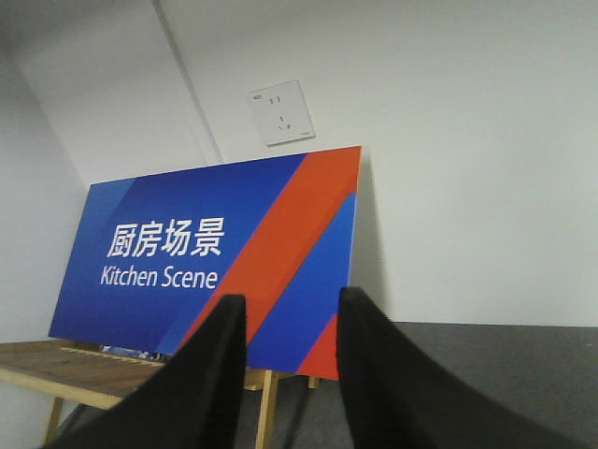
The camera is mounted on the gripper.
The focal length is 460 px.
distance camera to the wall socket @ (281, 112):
72.0 centimeters
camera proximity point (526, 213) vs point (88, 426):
Point (88, 426)
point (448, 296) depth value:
71.6 centimeters
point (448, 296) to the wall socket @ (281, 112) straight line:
38.6 centimeters
